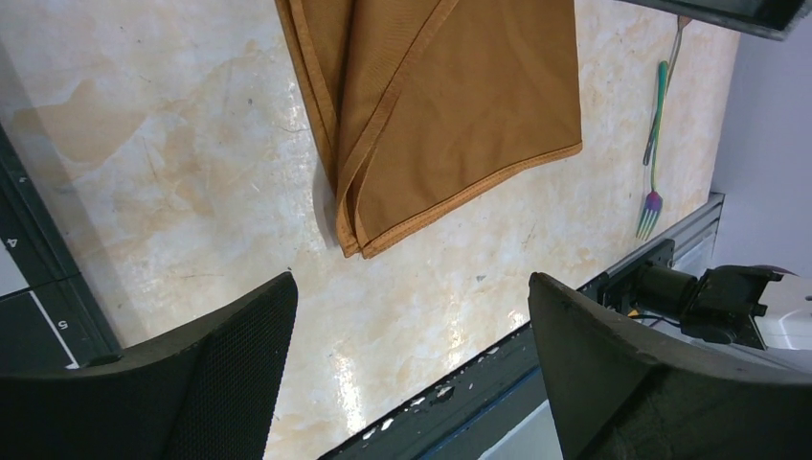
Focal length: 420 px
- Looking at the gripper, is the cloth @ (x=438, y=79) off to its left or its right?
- right
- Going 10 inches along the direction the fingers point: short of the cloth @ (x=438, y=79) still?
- no
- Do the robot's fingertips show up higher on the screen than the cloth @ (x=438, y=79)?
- no
